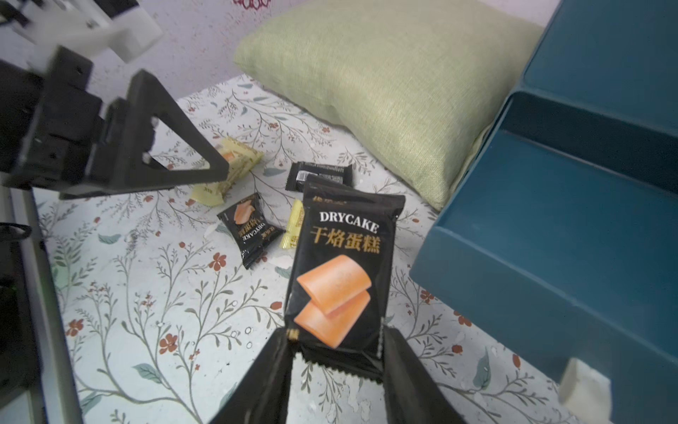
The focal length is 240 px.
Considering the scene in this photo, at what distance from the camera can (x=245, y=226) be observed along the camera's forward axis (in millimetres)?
264

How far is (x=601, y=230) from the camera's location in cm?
18.6

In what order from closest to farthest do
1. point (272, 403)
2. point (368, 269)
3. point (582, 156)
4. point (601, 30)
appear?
point (272, 403) < point (368, 269) < point (601, 30) < point (582, 156)

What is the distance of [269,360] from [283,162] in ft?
1.005

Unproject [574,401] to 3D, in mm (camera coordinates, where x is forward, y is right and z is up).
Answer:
(104, 105, -79)

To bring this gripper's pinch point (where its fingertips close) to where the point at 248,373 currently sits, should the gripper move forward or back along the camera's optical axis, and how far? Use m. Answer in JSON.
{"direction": "back", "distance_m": 0.025}

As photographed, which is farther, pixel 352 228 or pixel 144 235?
pixel 144 235

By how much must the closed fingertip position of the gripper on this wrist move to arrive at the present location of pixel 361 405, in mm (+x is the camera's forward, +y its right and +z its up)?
(92, 19, -95)

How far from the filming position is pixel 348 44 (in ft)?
0.974

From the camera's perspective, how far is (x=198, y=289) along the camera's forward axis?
242 millimetres

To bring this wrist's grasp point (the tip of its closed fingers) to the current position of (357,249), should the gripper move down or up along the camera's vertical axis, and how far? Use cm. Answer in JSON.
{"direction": "up", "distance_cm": 3.5}

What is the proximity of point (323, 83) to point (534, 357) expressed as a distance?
1.055ft

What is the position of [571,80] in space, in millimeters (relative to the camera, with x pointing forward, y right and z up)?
(156, 156, 78)

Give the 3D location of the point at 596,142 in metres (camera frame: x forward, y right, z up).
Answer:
(0.200, 0.221, 0.052)

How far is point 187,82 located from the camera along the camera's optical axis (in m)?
0.521

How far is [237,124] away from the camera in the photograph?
1.349 ft

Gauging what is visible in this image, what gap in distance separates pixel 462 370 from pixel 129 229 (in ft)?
1.245

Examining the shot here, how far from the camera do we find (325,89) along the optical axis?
1.029 feet

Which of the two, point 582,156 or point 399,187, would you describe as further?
point 399,187

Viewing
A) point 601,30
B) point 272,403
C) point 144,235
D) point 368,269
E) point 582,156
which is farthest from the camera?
point 144,235

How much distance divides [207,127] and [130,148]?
314 mm

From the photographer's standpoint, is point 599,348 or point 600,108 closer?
point 599,348

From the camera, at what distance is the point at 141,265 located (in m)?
0.257

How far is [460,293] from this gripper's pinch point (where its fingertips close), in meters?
0.090

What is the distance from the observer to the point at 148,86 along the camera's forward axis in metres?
0.135

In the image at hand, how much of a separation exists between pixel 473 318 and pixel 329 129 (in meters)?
0.331

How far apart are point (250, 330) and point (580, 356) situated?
0.744 feet
